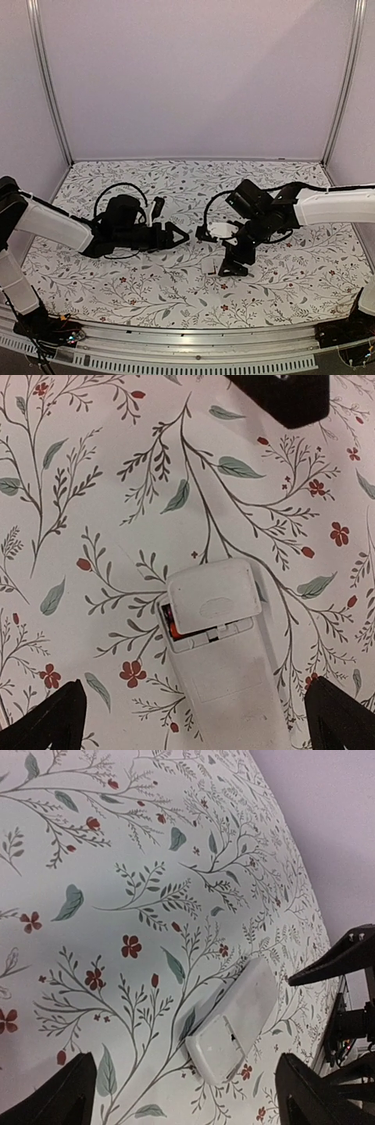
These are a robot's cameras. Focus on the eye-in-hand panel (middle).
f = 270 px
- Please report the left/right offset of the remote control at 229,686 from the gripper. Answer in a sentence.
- For the fingers to line up with the remote control at 229,686, the hand should shift 0.8 inches right.
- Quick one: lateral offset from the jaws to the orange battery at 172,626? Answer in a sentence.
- Measured sideways from the fingers, the position of the orange battery at 172,626 is 0.5 inches left.
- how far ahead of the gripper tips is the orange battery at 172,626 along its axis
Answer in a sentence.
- Looking down the gripper's axis, the fingertips are behind the orange battery at 172,626 by 2.2 inches.
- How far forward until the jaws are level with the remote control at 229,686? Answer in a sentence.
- To be level with the remote control at 229,686, the gripper must still advance 1.4 inches.
